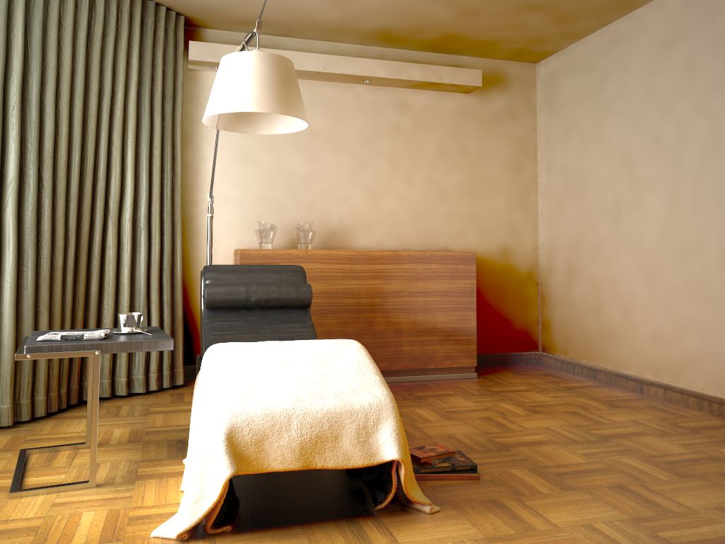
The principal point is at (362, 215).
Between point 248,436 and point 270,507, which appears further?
point 270,507

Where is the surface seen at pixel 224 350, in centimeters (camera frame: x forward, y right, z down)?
(228, -50, 49)

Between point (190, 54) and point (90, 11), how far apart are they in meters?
0.73

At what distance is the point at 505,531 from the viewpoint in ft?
6.32

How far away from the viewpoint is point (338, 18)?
4.26m

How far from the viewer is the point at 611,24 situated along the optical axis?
4.33 meters

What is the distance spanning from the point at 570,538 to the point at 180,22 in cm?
375

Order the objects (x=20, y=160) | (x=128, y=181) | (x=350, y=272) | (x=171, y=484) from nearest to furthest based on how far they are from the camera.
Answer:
(x=171, y=484)
(x=20, y=160)
(x=128, y=181)
(x=350, y=272)

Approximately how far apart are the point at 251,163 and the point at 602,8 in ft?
8.51

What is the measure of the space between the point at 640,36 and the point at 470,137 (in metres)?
1.45

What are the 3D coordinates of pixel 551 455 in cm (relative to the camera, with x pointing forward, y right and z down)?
(269, 81, 103)

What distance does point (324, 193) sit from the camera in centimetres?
465

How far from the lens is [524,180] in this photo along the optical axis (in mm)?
5131

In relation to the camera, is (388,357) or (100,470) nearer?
(100,470)

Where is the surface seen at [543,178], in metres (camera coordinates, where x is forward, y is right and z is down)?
(5.09, 1.47, -0.30)

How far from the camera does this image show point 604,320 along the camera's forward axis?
4.32 metres

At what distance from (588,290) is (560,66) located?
5.76 feet

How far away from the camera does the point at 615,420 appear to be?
129 inches

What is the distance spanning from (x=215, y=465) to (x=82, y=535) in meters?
0.46

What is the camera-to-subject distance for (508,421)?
3236mm

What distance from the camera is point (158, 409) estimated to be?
3464 mm

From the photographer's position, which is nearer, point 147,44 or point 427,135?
point 147,44

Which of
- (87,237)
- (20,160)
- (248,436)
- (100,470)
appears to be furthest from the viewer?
(87,237)
